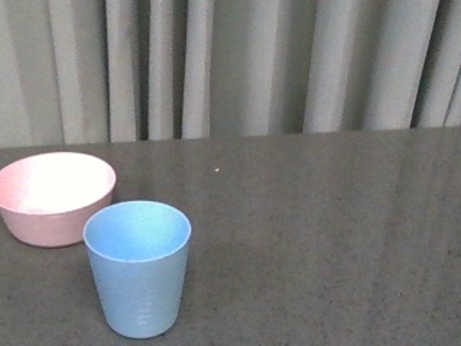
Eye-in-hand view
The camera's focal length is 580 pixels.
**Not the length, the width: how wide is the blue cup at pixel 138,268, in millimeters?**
70 mm

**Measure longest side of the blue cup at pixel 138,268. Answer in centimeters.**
10.4 cm

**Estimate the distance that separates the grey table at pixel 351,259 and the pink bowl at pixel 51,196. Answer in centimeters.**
30.2 cm

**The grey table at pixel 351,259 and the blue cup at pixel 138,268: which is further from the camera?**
the grey table

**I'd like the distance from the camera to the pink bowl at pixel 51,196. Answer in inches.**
23.5 in

